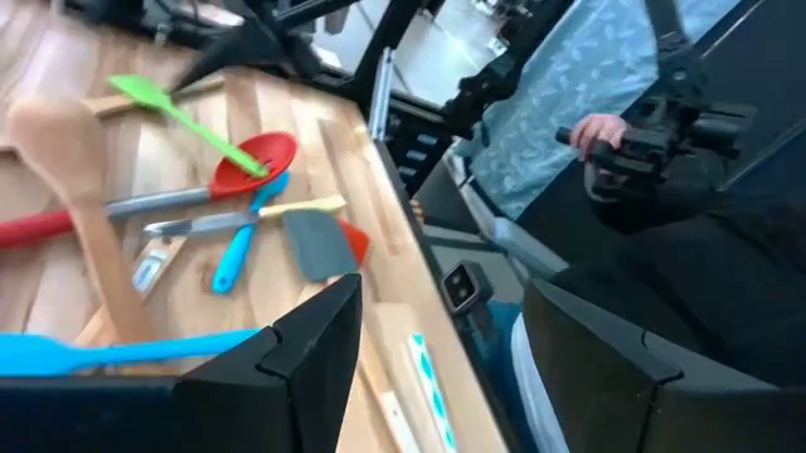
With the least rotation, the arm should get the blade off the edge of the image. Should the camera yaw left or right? right
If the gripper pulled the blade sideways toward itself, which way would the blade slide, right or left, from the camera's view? right
